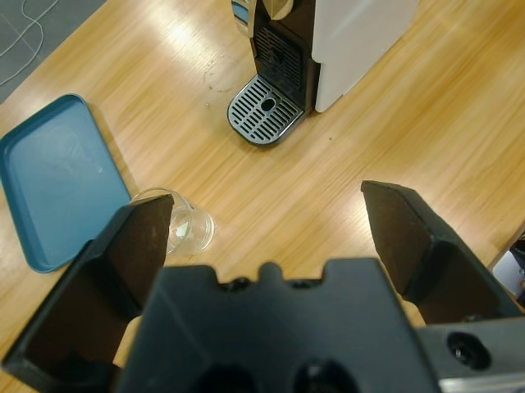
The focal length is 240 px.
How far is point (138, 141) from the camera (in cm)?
35.2
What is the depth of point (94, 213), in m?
0.341
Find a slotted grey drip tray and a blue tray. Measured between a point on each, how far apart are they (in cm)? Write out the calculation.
Slotted grey drip tray: pixel (261, 114), depth: about 31.4 cm
Blue tray: pixel (64, 187), depth: about 35.2 cm
Difference in the image plane: about 30.2 cm
Depth difference = 35.2 - 31.4 = 3.8 cm
Distance = sqrt(difference in the image plane^2 + depth difference^2) = sqrt(30.2^2 + 3.8^2) = 30.4 cm
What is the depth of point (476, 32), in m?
0.325
